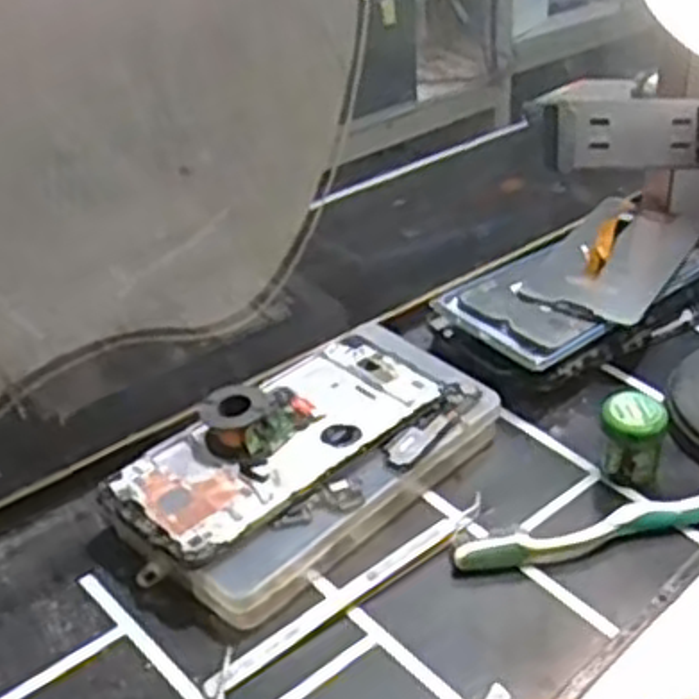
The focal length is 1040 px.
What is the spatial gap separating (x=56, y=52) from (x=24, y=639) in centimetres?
23.5

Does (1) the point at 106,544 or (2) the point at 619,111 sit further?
(1) the point at 106,544

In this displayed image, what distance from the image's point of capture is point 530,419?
0.533 m

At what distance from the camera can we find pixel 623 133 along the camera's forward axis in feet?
1.376

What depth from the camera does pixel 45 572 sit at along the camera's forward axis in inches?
18.74

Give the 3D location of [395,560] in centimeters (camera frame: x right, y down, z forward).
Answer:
(2.1, 9.2, 45.3)

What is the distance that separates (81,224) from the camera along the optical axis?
0.461 meters

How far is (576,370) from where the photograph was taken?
54.0 centimetres

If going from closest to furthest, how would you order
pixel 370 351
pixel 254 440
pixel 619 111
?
pixel 619 111 → pixel 254 440 → pixel 370 351

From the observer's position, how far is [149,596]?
0.451m

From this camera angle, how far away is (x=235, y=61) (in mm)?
469

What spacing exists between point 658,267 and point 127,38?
364mm

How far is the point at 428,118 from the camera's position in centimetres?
182.7

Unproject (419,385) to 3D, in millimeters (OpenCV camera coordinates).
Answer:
(35, 18, 510)

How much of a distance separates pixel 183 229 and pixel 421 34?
1544 millimetres

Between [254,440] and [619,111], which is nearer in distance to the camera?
[619,111]

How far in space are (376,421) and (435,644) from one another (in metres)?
0.112

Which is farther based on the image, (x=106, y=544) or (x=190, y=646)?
(x=106, y=544)

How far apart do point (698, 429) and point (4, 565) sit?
0.329 metres

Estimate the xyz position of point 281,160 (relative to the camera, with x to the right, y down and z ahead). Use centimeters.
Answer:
(-3.0, -8.9, 49.7)

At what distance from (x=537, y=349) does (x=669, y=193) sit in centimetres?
18.8

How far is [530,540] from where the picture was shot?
0.446 m

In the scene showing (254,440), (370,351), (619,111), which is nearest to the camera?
(619,111)
